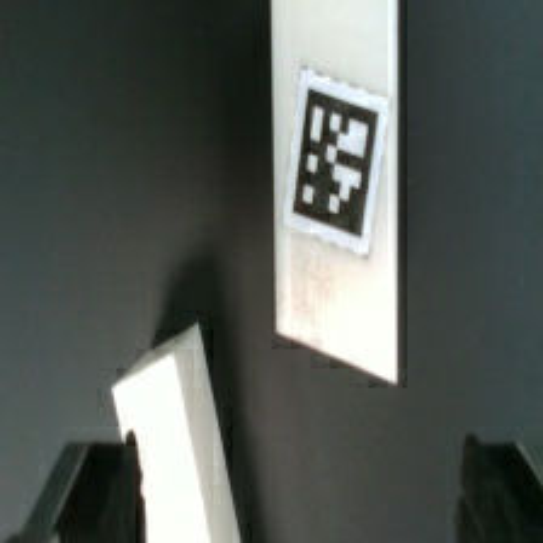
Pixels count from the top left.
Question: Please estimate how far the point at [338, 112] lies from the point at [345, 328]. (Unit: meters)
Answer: Approximately 0.034 m

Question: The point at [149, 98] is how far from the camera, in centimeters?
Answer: Approximately 14.3 cm

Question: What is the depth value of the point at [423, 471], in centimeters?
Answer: Approximately 14.5 cm

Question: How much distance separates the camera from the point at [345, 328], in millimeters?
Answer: Approximately 109 mm

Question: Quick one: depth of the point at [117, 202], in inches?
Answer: Approximately 5.7 in

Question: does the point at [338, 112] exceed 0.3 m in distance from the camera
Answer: No

